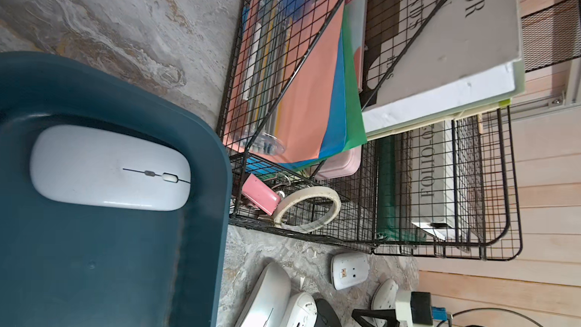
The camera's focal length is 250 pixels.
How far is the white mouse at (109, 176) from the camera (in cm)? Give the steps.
Real span ≈ 5.5 cm
Opposite edges: (106, 206), (115, 133)
Span in the image = √((115 - 106)² + (206 - 133)²) = 74 px
Distance = focal length × real span / span in the image = 250 × 5.5 / 74 = 18.6 cm
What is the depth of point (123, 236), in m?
0.22
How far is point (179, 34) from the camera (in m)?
0.27
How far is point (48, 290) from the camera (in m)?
0.18
